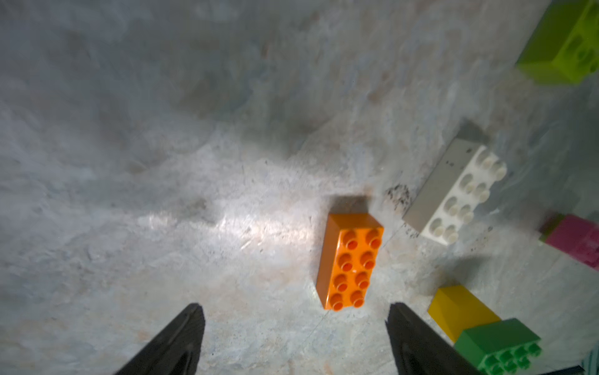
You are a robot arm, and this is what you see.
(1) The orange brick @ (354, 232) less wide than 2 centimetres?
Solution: no
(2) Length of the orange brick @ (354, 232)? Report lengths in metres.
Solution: It's about 0.065 metres long.
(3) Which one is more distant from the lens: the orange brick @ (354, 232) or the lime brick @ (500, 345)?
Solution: I think the lime brick.
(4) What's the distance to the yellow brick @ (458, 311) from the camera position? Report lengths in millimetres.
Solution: It's 187 millimetres away.
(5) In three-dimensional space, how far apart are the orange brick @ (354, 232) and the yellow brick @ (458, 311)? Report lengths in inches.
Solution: Estimated: 5.7 inches.
